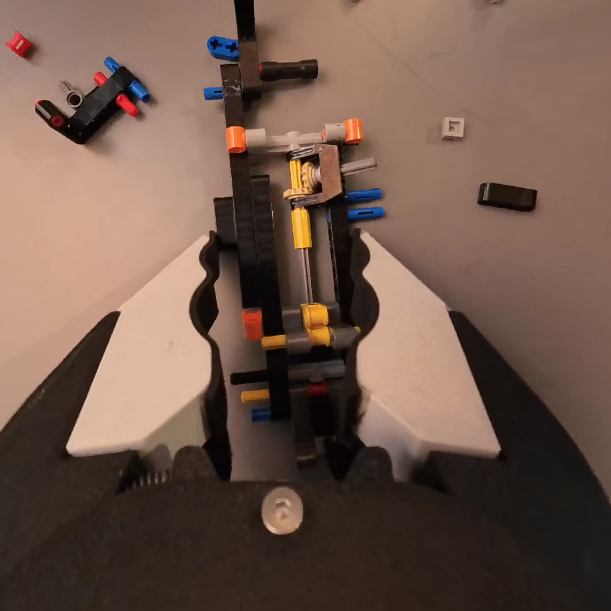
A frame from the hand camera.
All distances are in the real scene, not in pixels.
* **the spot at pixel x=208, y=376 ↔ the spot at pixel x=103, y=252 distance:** 11 centimeters
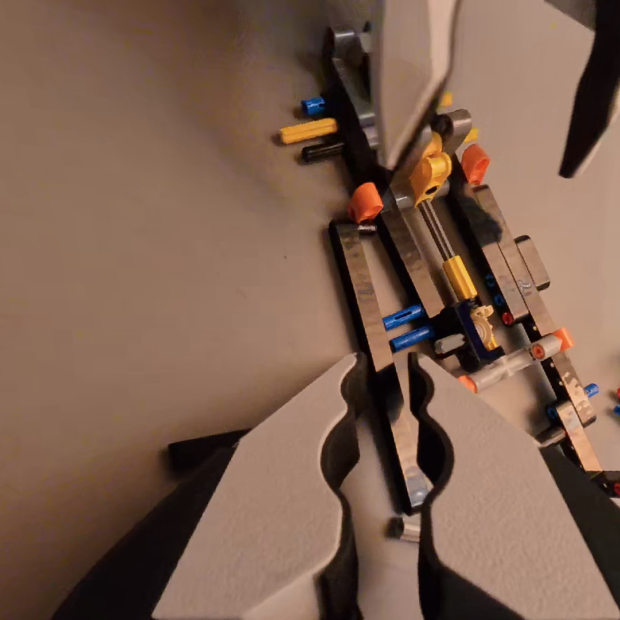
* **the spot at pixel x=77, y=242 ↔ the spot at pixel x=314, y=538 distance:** 12 centimeters
